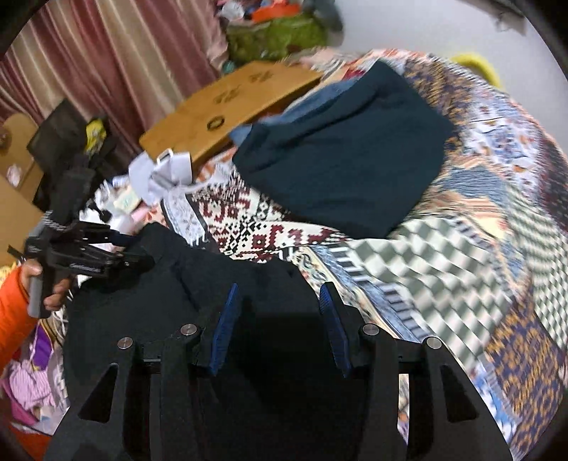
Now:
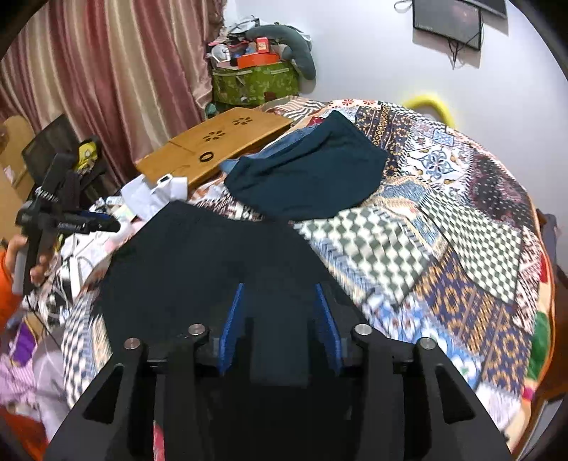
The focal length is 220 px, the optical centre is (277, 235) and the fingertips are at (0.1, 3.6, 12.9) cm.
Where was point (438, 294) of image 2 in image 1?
[507, 349]
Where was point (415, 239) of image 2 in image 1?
[501, 273]
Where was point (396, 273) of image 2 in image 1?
[472, 330]
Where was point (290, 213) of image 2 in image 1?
[327, 211]
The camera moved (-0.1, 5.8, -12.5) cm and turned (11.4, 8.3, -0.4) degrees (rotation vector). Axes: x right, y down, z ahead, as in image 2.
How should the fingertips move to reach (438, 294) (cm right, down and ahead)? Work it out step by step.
In image 1: (507, 349)
Lens distortion: too large to triangulate
Depth by eye ≈ 23.3 cm
Right of the camera ≈ 22.0 cm
Down from the camera ≈ 8.2 cm
From the fingertips = (right, down, depth) − fingertips = (22.0, 8.2, 23.3) − (0.1, 3.6, 12.9) = (21.9, 4.6, 10.4) cm
Between the fingers? no
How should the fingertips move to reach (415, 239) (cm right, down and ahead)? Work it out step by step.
In image 1: (501, 273)
Lens distortion: too large to triangulate
Depth by eye ≈ 27.1 cm
Right of the camera ≈ 19.8 cm
Down from the camera ≈ 0.6 cm
From the fingertips = (right, down, depth) − fingertips = (19.8, 0.6, 27.1) − (0.1, 3.6, 12.9) = (19.7, -3.0, 14.2) cm
Between the fingers? no
